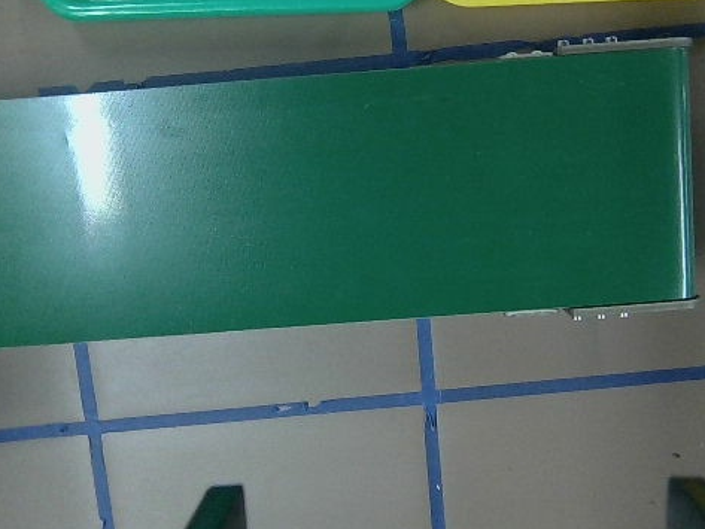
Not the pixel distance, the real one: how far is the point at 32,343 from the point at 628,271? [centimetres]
36.4cm.
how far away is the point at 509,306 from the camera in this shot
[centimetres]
41.5cm.
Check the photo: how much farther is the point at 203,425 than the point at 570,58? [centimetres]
12.3cm.
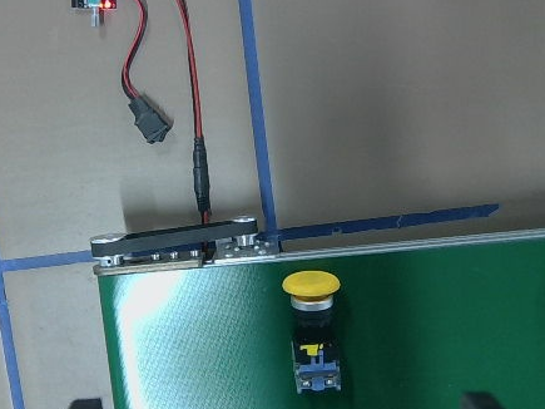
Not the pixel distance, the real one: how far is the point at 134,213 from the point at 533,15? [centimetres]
35.6cm.
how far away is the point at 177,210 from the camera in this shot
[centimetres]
48.3cm.
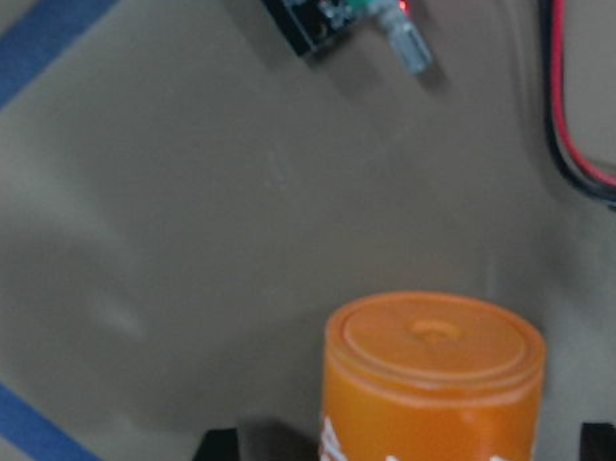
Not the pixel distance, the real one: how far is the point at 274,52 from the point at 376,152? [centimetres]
3.2cm.
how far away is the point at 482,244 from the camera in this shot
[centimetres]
15.3cm.
